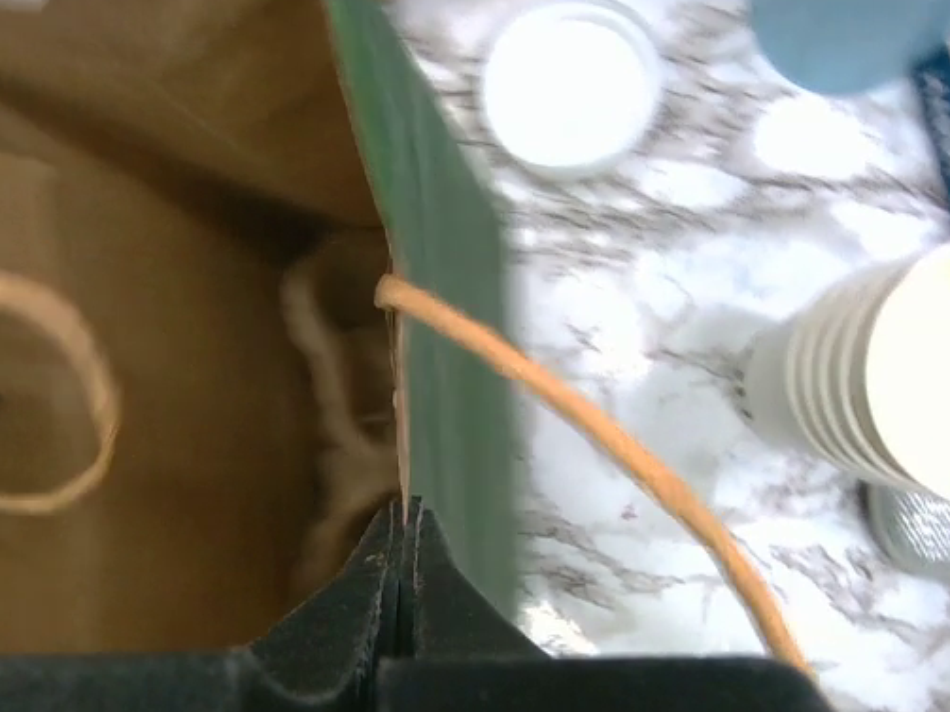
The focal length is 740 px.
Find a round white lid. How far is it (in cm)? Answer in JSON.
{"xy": [571, 76], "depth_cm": 39.4}
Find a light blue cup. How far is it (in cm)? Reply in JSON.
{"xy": [843, 33], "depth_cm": 35.1}
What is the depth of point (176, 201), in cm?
22.8
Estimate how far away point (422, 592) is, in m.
0.100
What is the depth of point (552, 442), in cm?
41.2
